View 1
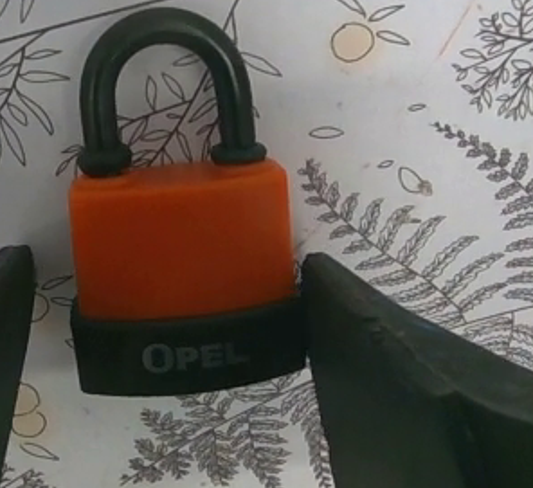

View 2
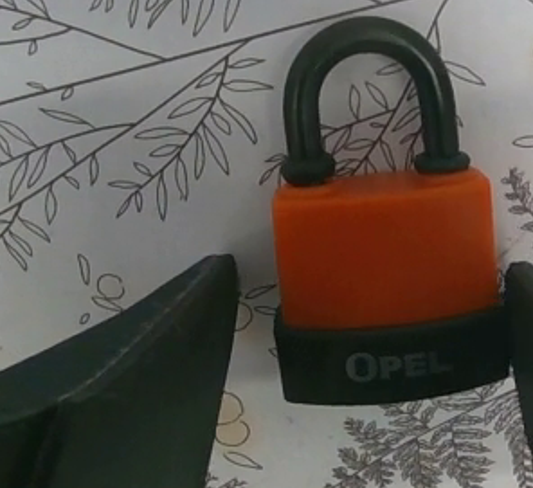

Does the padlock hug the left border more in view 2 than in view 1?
no
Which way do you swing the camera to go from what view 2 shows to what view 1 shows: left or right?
right
